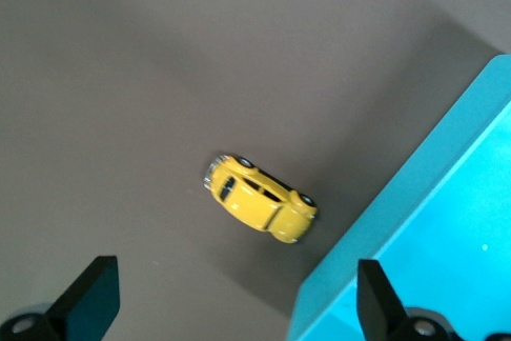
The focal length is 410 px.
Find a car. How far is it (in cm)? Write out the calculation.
Position in the image: (258, 199)
Opposite edges: (208, 169), (307, 229)
Apparent size = √((307 − 208)² + (229 − 169)²) = 116 px
Actual size ≈ 11.1 cm
Depth = focal length × actual size / apparent size = 410 × 11.1 / 116 = 39.2 cm
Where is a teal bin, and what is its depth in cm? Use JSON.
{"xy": [484, 228], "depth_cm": 37.9}
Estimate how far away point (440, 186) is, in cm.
26.6
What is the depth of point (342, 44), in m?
0.359
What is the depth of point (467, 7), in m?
0.338
